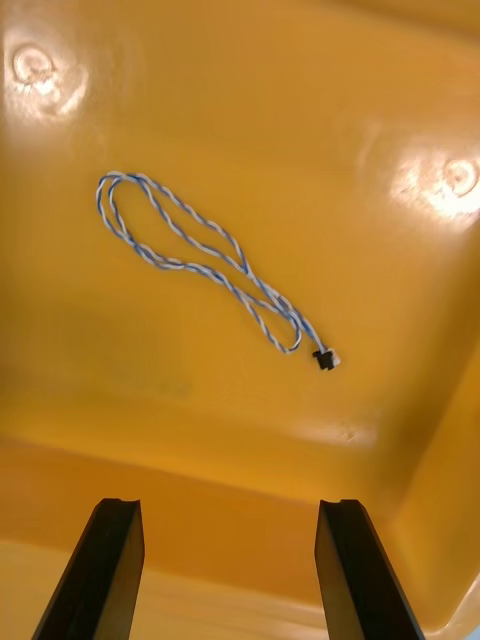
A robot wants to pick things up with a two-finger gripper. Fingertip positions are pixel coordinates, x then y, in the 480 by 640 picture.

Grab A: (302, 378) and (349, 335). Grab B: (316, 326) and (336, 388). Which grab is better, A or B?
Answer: A

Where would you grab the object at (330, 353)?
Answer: [[313, 382], [339, 332]]

